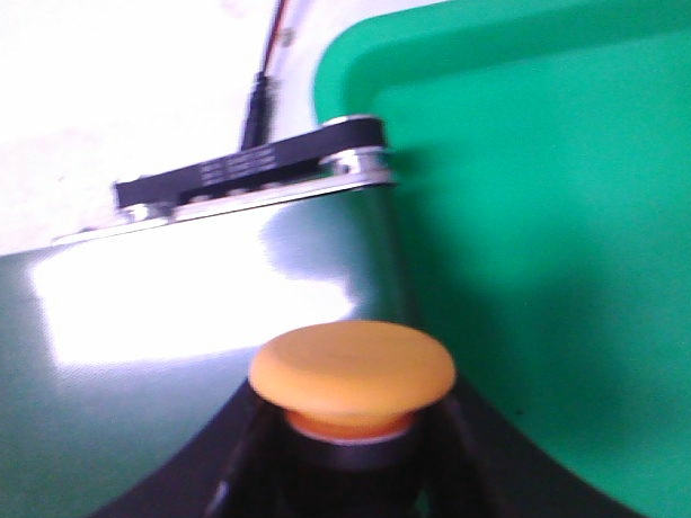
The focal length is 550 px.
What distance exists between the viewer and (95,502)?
7.80 inches

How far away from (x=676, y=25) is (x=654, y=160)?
6.4 cm

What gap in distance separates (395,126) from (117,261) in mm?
141

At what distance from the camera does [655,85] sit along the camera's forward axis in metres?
0.26

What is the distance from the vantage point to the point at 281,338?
0.10 metres

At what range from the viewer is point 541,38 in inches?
9.94

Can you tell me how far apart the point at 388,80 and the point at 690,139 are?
0.464 feet

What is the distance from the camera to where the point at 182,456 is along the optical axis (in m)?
0.08

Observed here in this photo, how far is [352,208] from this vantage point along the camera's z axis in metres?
0.20

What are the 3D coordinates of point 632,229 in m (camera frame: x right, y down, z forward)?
(0.131, -0.014, 0.255)

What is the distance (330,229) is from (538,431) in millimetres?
138

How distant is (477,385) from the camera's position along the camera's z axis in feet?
0.84

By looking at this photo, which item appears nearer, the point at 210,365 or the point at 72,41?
the point at 210,365

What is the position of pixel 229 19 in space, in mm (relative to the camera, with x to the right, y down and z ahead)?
(-59, -122, 282)

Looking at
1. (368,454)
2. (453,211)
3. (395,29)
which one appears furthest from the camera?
(453,211)

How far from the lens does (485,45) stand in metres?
0.25

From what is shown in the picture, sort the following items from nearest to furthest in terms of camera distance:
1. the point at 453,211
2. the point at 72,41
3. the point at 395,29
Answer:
1. the point at 395,29
2. the point at 453,211
3. the point at 72,41

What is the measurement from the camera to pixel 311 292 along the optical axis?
0.20 m

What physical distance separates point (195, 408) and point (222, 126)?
143 millimetres

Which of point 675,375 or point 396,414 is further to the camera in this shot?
point 675,375

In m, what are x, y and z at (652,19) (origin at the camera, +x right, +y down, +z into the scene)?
(0.139, -0.109, 0.251)

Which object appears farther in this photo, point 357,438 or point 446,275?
point 446,275

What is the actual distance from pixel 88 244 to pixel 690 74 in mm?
272
